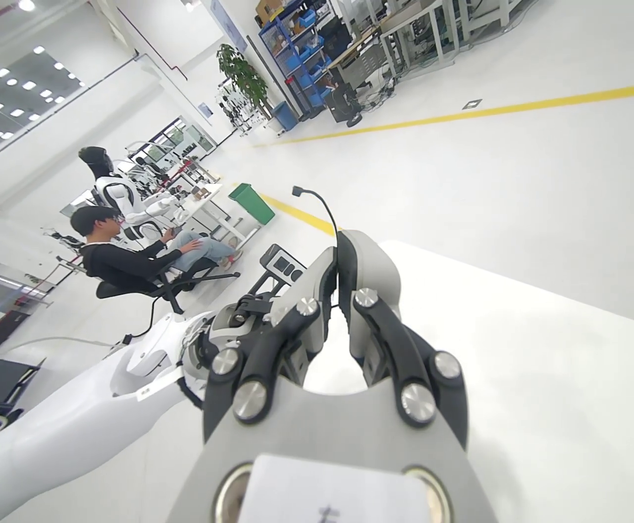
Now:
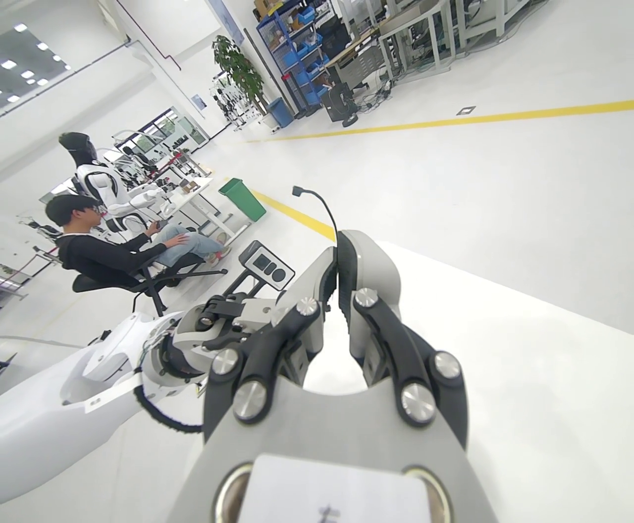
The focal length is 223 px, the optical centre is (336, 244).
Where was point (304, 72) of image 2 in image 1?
[307, 75]
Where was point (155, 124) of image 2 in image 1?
[165, 133]
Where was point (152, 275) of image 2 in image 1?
[169, 280]
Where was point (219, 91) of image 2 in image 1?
[224, 98]
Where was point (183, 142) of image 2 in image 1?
[191, 150]
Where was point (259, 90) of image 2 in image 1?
[264, 95]
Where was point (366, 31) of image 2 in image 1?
[367, 30]
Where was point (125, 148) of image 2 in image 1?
[137, 159]
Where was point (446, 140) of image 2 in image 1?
[452, 136]
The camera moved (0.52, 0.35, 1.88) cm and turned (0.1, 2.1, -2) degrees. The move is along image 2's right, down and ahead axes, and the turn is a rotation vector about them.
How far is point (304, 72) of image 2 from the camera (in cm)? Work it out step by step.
In image 1: (307, 75)
Lens distortion: small
Without the rotation = (307, 75) rotated by (-0.1, -2.1, 2) degrees = (305, 74)
Shift in y = 74 − 72 = 2 px, too small to triangulate
Estimated depth ≈ 423.1 cm
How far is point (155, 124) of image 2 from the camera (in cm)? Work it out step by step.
In image 1: (165, 133)
Lens distortion: small
Without the rotation = (165, 133) rotated by (-0.1, -2.1, 2) degrees = (156, 124)
Shift in x = 156 − 155 = 1 px, too small to triangulate
Estimated depth ≈ 503.2 cm
